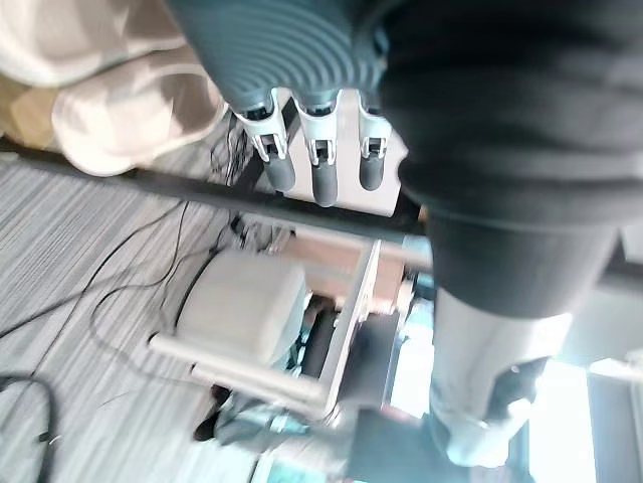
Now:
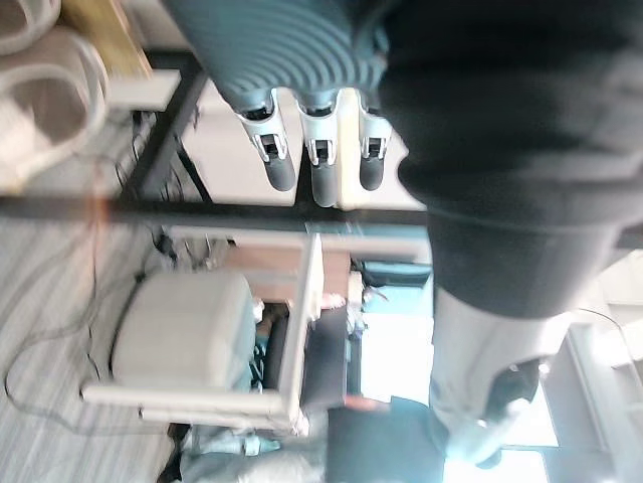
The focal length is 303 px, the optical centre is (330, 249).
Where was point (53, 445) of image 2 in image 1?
[119, 381]
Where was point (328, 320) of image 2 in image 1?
[375, 324]
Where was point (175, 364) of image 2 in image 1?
[230, 334]
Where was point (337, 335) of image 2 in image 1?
[384, 340]
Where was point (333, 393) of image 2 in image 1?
[371, 395]
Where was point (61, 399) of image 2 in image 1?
[132, 343]
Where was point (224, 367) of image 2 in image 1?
[271, 347]
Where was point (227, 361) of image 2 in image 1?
[275, 342]
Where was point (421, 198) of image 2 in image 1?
on the gripper
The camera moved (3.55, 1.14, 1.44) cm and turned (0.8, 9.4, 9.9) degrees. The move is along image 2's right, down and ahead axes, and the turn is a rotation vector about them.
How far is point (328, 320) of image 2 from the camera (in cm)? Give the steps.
In image 1: (375, 324)
Lens distortion: small
Corrected for the turn = (375, 324) rotated by (-0.8, -9.4, -9.9) degrees = (338, 323)
Disparity in x = 338 − 328 = 10 px
Pixels from centre = 338 − 330 = 8 px
Depth = (focal length × move right − pixels from centre × move ahead) ÷ disparity = (303 × 3.55 − 8 × 1.44) ÷ 10 = (1075.65 − 11.52) ÷ 10 = 1064.13 ÷ 10 = 106.4 cm
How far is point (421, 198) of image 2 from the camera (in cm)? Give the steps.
In image 1: it moves with the camera, so can't triangulate
Estimated depth ≈ 6.4 cm
